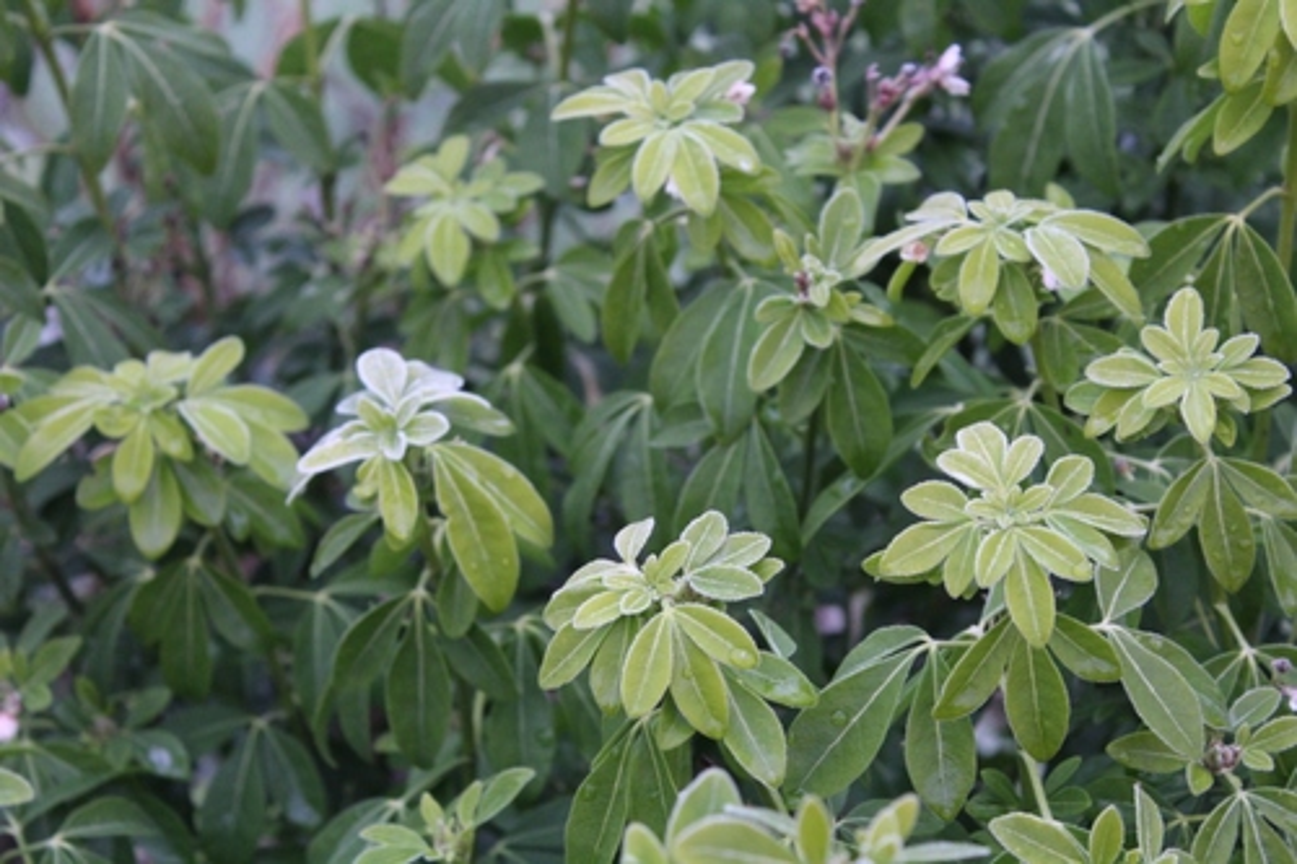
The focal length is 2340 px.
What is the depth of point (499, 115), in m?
1.046
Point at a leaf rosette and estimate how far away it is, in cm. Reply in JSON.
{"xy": [1015, 255], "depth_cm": 73.3}
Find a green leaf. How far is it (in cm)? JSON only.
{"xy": [940, 748], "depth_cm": 71.2}
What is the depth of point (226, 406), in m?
0.872
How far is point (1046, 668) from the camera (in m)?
0.690
